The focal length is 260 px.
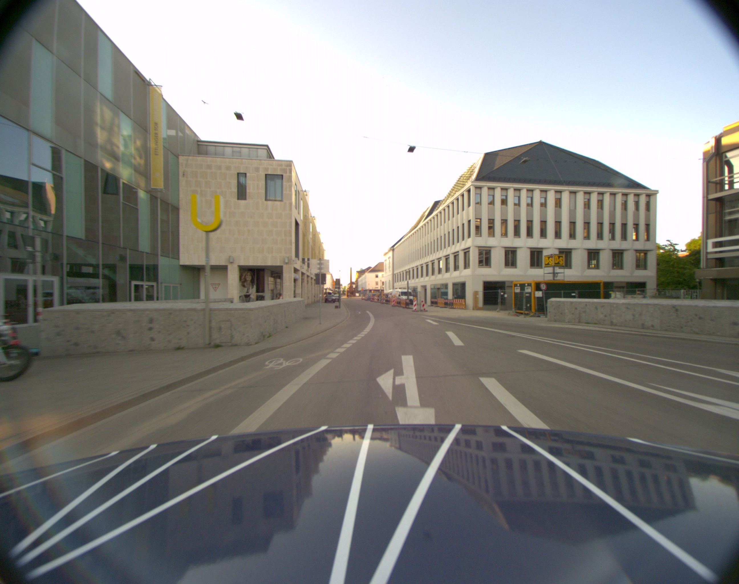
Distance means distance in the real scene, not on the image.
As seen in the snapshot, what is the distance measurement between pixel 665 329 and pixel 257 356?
1457 centimetres

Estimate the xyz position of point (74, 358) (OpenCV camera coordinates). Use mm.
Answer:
(-7824, 1677, 6845)

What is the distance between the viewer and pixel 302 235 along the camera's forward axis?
29.6 meters

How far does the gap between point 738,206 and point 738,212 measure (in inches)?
28.4

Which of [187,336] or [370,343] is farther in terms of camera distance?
[370,343]

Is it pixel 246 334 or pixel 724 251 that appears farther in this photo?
pixel 724 251

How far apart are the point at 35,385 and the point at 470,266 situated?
2838 centimetres

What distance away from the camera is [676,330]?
959 cm

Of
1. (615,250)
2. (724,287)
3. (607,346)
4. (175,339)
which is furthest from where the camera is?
(615,250)

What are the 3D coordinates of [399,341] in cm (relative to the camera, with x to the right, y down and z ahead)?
(101, 163, 911)

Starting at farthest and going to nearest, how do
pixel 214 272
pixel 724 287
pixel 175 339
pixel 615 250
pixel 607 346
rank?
1. pixel 615 250
2. pixel 214 272
3. pixel 724 287
4. pixel 607 346
5. pixel 175 339

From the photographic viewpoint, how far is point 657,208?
29.0 metres

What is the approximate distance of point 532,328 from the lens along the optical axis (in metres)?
12.2

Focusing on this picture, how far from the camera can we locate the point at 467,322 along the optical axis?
15.3 meters

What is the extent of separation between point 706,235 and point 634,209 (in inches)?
515

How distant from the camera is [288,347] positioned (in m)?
8.31

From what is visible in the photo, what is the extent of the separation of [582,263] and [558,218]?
5.46 metres

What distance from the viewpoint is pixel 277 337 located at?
32.1 feet

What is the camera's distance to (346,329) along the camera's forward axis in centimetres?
1282

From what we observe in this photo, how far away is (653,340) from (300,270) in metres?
27.0

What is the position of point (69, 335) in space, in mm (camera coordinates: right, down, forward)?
(-7926, 1067, 6833)

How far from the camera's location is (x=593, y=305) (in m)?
12.8

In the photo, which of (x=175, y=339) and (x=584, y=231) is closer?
(x=175, y=339)
